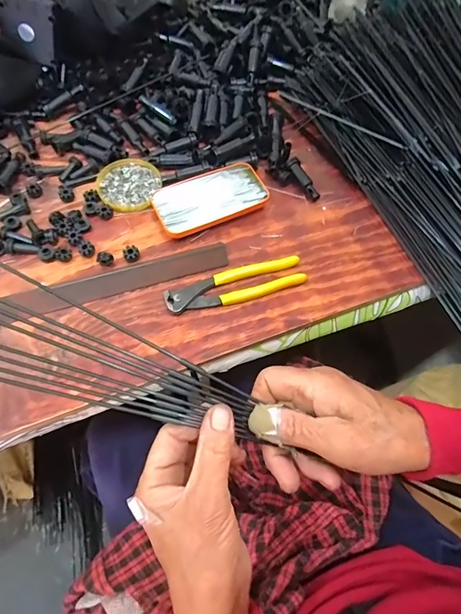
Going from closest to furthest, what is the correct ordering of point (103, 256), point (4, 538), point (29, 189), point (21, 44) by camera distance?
point (103, 256) → point (29, 189) → point (21, 44) → point (4, 538)

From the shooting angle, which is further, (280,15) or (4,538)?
(4,538)

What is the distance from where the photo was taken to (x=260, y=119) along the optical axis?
0.592 m

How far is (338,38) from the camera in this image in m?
0.577

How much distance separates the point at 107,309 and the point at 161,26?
0.519m

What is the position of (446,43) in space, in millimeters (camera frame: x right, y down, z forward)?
(308, -378, 557)

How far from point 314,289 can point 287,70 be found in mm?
388

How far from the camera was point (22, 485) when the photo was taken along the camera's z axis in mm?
998

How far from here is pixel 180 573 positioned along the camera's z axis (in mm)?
232

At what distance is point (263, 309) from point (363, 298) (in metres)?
0.124

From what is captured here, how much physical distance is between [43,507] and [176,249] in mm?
880

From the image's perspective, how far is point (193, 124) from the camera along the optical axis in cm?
55.2

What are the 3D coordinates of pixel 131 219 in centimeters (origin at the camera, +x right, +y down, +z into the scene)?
(-12.7, -11.3, 50.4)

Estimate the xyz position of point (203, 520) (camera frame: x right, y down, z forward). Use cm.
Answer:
(-1.6, 13.0, 23.6)

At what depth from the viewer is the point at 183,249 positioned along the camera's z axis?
0.491 m

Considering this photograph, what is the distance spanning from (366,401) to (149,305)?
0.272 meters

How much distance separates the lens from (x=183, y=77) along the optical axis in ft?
1.955

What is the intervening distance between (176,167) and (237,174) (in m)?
0.084

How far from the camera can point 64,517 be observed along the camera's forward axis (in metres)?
0.958

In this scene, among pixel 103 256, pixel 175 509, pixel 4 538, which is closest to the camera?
pixel 175 509

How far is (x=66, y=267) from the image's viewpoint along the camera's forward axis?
0.469 meters

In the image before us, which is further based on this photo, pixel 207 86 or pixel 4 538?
pixel 4 538

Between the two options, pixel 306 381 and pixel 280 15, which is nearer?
pixel 306 381
